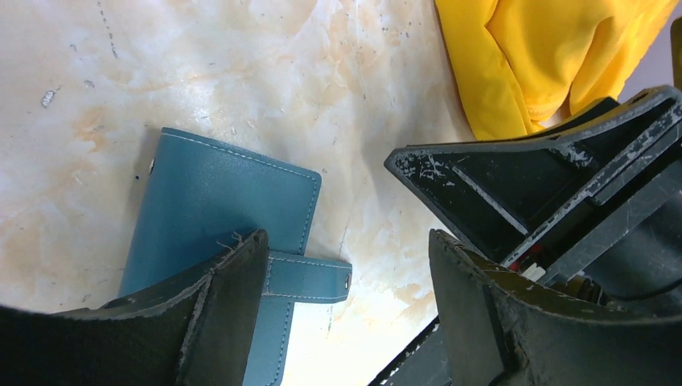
Q1. Could you tell me how far apart pixel <564, 203> and pixel <144, 239> really are in inches? Reply in plain English.
A1. Around 6.7 inches.

Q2. What depth would a depth sensor at the camera report for pixel <564, 203> in inches? Reply in plain English.
A2. Somewhere near 5.8 inches.

Q3. What's the distance from my viewpoint to pixel <604, 244> in inches? Reply in plain English.
A3. Estimated at 5.8 inches.

Q4. Can you tell how far pixel <28, 228> is from the camera in inches? Reply in plain English.
A4. Maybe 4.5 inches.

Q5. What's the camera's distance to pixel <149, 273> in inches? Reply in plain English.
A5. About 5.1 inches.

Q6. Range to pixel <106, 244> in inches? Reply in plain English.
A6. 5.1 inches, roughly.

Q7. Say how far pixel <149, 273> is from pixel <604, 244>. Measure in inches. Reply in plain English.
A7. Around 7.3 inches, point to point.

Q8. Please report the distance between the lens and pixel <144, 239>. Measure in inches. Reply in plain English.
A8. Around 5.1 inches.

